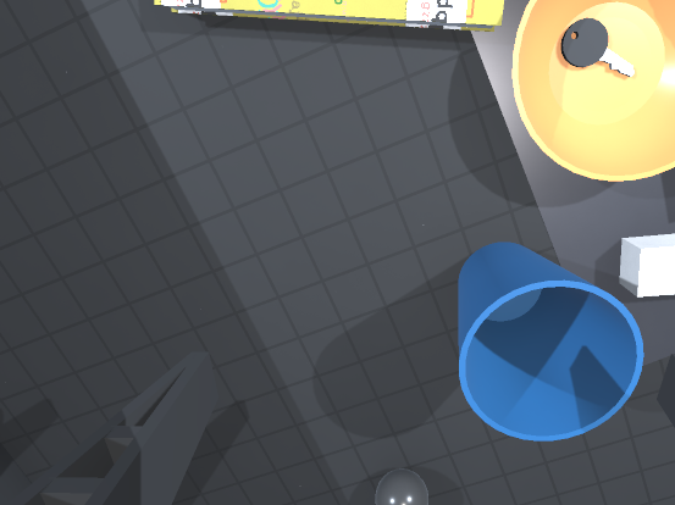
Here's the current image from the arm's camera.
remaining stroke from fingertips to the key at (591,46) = 0.194 m
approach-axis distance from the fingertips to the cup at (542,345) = 0.139 m
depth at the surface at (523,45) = 0.233 m
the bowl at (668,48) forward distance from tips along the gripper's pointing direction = 0.197 m
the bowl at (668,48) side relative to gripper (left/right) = right
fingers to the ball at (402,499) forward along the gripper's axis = 0.129 m
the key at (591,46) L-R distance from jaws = right: 0.100 m
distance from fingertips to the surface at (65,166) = 0.295 m
